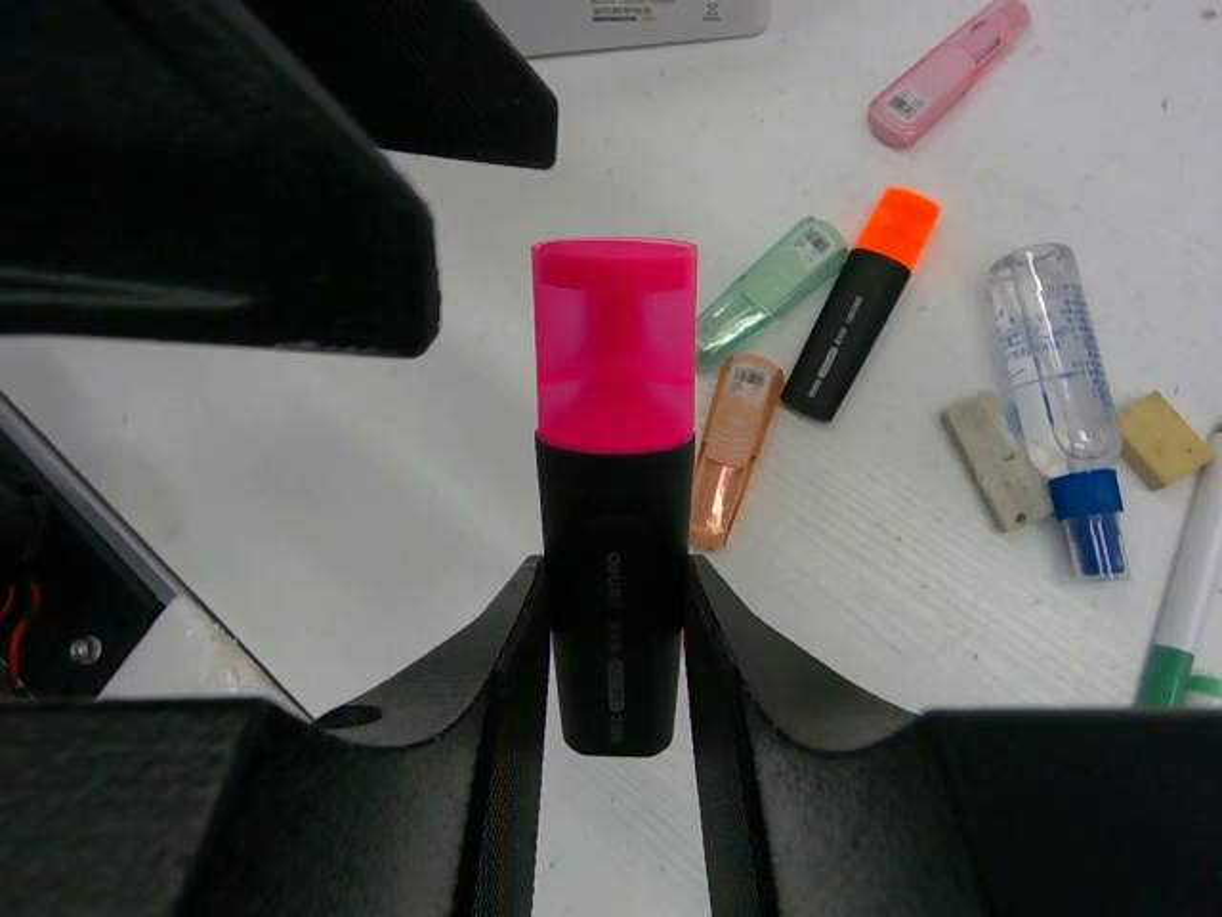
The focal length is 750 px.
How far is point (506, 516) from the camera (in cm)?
34.0
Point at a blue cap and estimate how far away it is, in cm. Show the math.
Position in the image: (1087, 495)
Edge pixels: (1083, 473), (1095, 578)
Size in pixels = sqrt((1095 - 1083)^2 + (578 - 473)^2) = 106 px
True size: about 3.8 cm
Distance = focal length * true size / size in pixels = 750 * 3.8 / 106 = 26.9 cm
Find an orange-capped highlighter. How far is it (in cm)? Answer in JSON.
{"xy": [862, 306], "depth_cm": 31.3}
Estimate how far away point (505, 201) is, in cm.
37.7
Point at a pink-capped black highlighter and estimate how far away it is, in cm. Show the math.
Position in the image: (613, 478)
Edge pixels: (539, 498), (690, 498)
Size in pixels = 690 - 539 = 151 px
True size: about 2.6 cm
Distance = focal length * true size / size in pixels = 750 * 2.6 / 151 = 12.9 cm
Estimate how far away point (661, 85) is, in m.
0.374
